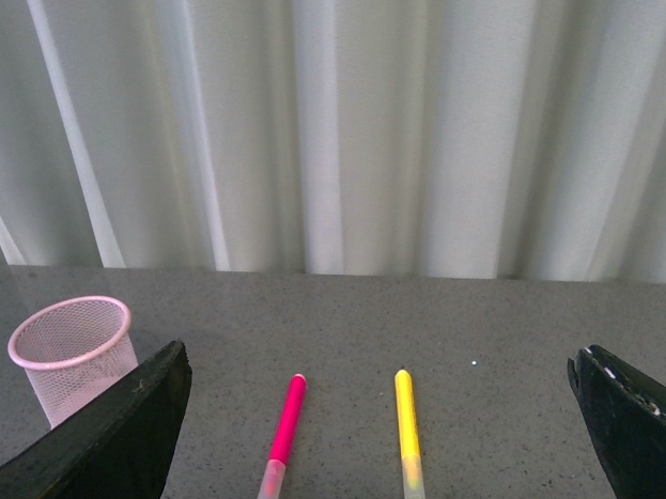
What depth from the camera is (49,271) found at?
0.658m

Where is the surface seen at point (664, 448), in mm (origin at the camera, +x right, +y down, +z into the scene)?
(55, 33, 72)

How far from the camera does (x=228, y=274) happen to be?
2.140ft

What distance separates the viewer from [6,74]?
0.553 metres

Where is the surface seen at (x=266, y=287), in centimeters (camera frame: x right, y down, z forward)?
(-8.9, 5.2, 61.5)

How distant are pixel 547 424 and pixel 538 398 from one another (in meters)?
0.032

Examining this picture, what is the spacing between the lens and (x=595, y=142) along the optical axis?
1.714 ft

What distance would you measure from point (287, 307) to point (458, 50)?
1.179ft

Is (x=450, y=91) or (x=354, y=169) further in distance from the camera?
(x=354, y=169)

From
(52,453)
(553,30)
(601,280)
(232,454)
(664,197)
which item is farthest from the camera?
(601,280)

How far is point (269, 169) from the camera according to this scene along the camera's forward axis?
1.935 feet

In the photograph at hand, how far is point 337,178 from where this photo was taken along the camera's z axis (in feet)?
1.838

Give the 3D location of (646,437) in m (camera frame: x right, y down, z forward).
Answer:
(0.055, 0.033, 0.076)

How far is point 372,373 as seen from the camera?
465 millimetres

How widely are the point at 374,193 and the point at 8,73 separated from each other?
0.483 meters

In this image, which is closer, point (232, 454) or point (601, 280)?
point (232, 454)

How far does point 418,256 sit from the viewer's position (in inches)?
25.75

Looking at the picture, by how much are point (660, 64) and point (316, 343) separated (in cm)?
48.0

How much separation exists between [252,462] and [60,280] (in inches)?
16.91

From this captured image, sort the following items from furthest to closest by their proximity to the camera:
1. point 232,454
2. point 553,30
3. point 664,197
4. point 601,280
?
point 601,280 > point 664,197 > point 553,30 > point 232,454

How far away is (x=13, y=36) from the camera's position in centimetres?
53.5

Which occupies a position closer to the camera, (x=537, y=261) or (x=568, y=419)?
(x=568, y=419)

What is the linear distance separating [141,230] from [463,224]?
445mm
